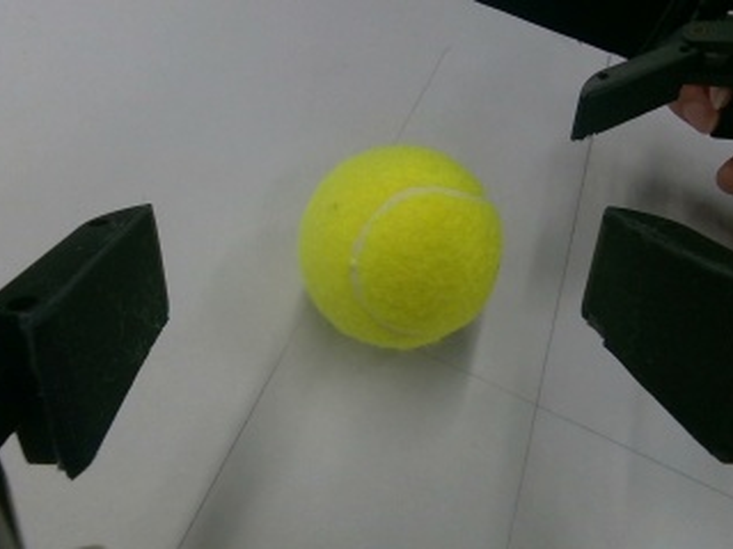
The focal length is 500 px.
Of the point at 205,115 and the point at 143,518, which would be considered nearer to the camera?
the point at 143,518

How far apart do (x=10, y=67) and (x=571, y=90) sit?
11.63 inches

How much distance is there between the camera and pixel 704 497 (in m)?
0.182

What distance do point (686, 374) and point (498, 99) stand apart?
23.3cm

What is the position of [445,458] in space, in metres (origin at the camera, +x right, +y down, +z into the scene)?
(0.026, 0.062, 0.169)

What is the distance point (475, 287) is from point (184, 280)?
0.105 meters

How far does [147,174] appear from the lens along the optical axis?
7.92 inches

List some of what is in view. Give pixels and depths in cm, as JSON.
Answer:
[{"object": "ball", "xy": [399, 245], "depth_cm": 13.7}]

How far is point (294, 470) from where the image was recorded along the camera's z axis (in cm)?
15.6

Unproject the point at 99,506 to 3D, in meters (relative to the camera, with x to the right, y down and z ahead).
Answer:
(-0.077, 0.067, 0.139)

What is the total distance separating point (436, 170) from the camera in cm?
14.7

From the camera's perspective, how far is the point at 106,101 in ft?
0.712

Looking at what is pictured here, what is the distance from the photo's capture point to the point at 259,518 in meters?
0.147

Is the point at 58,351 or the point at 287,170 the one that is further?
the point at 287,170

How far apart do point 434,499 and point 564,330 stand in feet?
0.297

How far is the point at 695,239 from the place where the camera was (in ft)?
0.276

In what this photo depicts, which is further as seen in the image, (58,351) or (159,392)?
(159,392)

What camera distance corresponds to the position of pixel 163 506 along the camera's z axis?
0.468ft
